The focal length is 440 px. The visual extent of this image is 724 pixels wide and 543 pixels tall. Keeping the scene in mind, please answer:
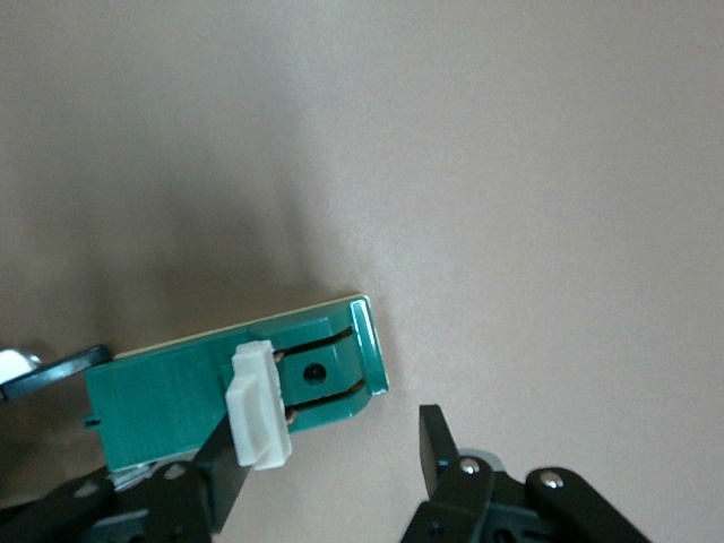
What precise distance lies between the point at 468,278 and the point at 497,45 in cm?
11.8

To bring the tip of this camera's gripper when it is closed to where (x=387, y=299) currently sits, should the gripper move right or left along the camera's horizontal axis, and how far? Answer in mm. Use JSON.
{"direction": "right", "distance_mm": 22}

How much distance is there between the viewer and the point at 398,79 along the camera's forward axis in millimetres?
213

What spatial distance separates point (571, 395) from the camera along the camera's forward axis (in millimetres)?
232

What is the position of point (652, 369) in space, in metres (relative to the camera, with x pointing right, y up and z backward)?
(0.157, -0.053, -0.238)

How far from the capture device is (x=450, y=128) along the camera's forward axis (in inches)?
8.55

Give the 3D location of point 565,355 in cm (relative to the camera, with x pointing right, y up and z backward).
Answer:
(10.6, -4.4, -23.0)

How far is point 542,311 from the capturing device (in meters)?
0.228

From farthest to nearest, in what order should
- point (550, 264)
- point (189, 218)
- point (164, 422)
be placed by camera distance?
point (550, 264) → point (189, 218) → point (164, 422)

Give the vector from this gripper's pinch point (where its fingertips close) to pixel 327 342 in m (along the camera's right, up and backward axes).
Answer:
(-0.004, 0.033, -0.007)

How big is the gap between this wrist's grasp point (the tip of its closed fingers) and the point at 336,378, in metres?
0.020

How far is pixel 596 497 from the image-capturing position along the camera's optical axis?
0.325 feet

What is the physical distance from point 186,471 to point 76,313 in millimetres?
122

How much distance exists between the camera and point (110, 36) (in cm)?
19.4

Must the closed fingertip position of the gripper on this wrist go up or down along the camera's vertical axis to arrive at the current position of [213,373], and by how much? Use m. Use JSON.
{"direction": "up", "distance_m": 0.019}

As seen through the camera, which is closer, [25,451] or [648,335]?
[25,451]

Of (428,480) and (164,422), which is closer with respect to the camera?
(428,480)

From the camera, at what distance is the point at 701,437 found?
24.3cm

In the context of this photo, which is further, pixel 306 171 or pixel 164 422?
pixel 306 171

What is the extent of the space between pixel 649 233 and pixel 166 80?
25.6cm

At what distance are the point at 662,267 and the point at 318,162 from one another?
19.2 cm

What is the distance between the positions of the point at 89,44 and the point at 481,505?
0.235 m

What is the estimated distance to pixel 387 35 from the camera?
0.693 ft

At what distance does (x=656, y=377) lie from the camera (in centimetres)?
23.8

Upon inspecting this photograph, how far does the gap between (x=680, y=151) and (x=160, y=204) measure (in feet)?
0.882

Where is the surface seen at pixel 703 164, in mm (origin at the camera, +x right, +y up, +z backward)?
(184, 59, -236)

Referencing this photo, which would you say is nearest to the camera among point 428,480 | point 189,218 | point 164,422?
point 428,480
